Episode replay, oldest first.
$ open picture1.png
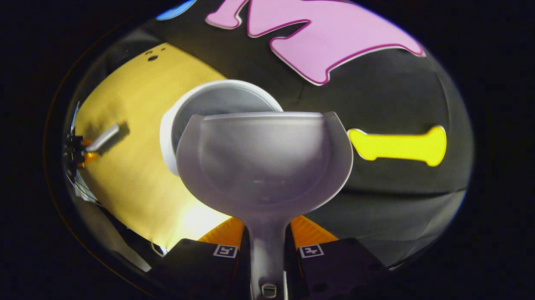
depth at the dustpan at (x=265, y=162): 6.9in.
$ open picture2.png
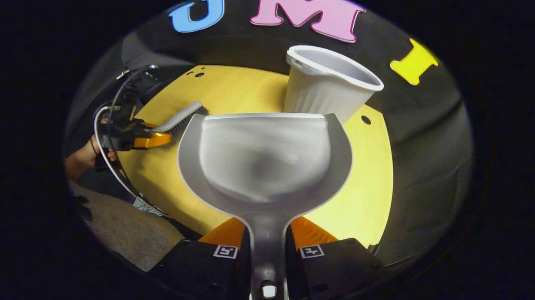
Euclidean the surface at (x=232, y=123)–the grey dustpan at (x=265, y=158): 2.8in.
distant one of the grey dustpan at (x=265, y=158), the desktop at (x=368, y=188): The desktop.
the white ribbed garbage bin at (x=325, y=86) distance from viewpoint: 8.0in.
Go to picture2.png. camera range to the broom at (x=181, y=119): 11.6in.
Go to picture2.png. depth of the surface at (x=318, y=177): 6.3in.
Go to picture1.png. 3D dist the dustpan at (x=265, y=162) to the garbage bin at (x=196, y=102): 7.1in.
